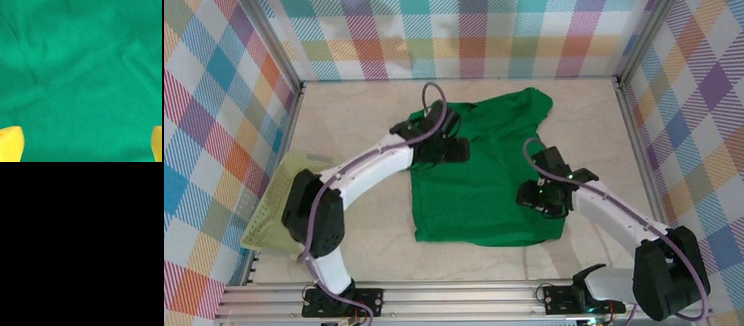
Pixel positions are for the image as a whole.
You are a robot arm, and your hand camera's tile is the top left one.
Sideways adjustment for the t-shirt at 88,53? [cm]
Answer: 0.3 centimeters to the right
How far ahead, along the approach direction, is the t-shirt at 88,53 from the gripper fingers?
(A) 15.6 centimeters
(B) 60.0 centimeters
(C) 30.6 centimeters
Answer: (A) 15.6 centimeters
